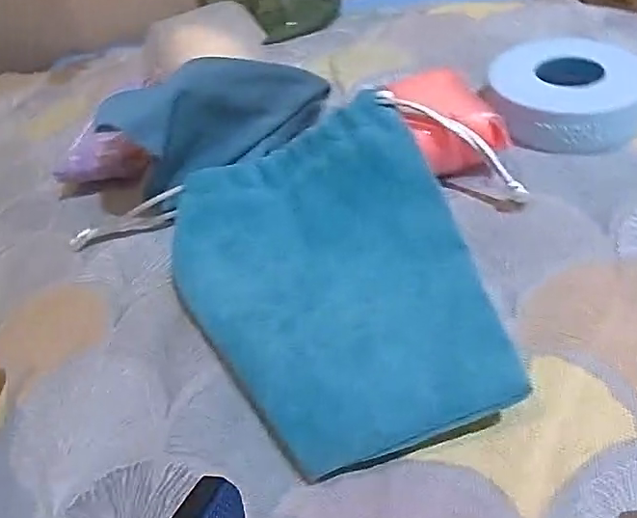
- viewer distance to the teal drawstring pouch at (335,301) (m): 0.169
- viewer distance to the purple tissue pack at (93,156) (m): 0.255
- viewer distance to the blue tape roll at (571,95) (m): 0.203
- viewer distance to the darker blue cloth at (219,109) (m): 0.218
- viewer distance to the spot at pixel (463,310) (m): 0.152
- viewer distance to the spot at pixel (421,56) (m): 0.283
- distant one of the spot at pixel (575,139), the spot at pixel (604,264): spot at pixel (575,139)
